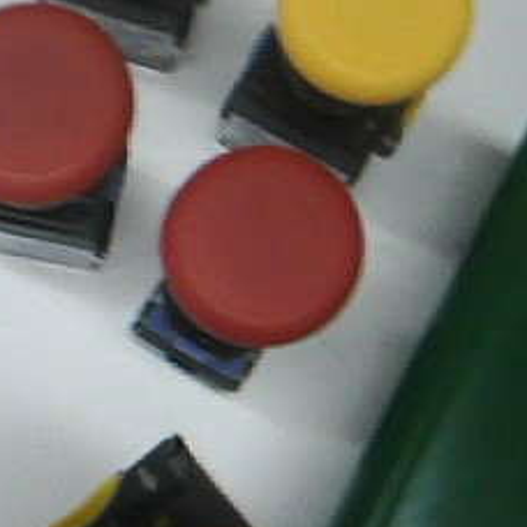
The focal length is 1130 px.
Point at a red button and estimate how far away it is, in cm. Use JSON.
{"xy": [28, 105], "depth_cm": 20.8}
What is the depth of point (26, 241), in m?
0.260
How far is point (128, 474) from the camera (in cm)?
14.1
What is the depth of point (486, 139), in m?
0.292
